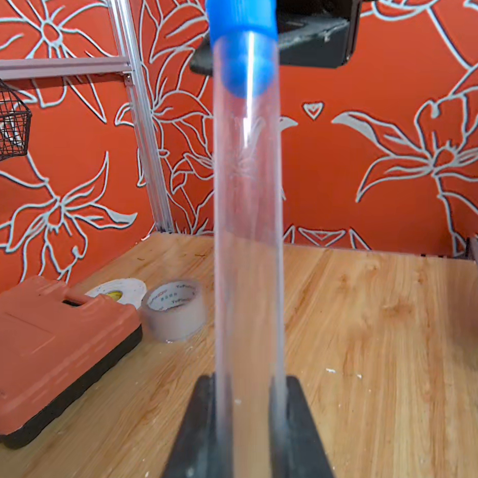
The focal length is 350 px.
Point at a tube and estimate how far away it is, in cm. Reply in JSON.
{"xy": [252, 436], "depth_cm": 6.8}
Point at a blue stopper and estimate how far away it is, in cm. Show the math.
Location: (242, 0)
Edge pixels: (210, 39), (277, 36)
Size in pixels = sqrt((277 - 210)**2 + (39 - 36)**2) = 67 px
Real size ~ 1.6 cm
Depth = focal length * real size / size in pixels = 350 * 1.6 / 67 = 8.4 cm
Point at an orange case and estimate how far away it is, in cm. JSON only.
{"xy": [12, 361], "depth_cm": 42.3}
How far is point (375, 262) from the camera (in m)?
0.636
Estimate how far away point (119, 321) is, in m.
0.479
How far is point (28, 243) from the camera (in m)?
0.651
